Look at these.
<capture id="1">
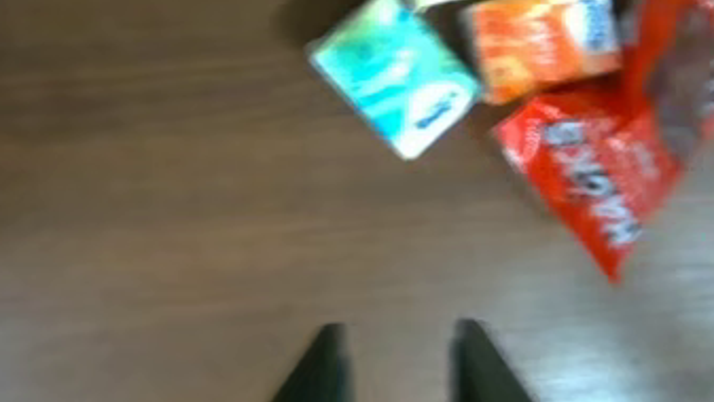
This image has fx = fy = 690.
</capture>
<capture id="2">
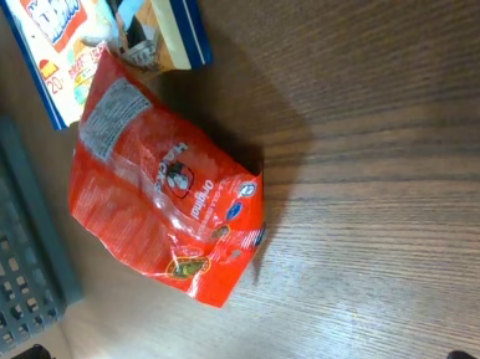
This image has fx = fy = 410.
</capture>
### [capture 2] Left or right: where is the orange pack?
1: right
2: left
2

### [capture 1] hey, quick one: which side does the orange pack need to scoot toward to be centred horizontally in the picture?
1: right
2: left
2

